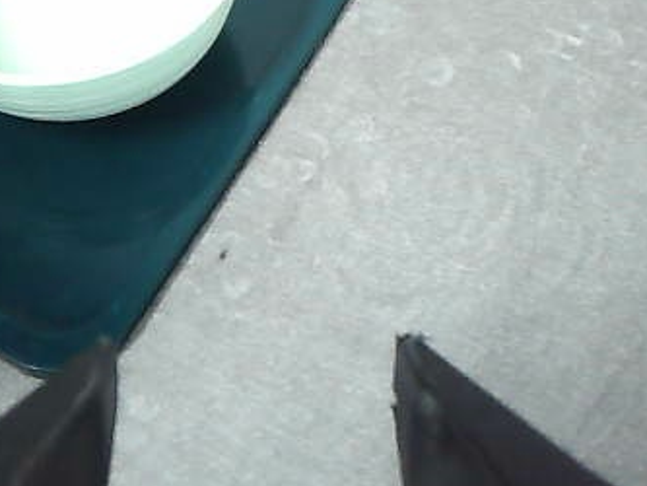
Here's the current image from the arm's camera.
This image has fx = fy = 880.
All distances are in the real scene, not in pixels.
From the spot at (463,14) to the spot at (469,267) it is 11.7cm.
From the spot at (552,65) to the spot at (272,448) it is 18.9cm.
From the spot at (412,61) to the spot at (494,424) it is 27.2cm.
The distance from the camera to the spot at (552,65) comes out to 35.8cm.
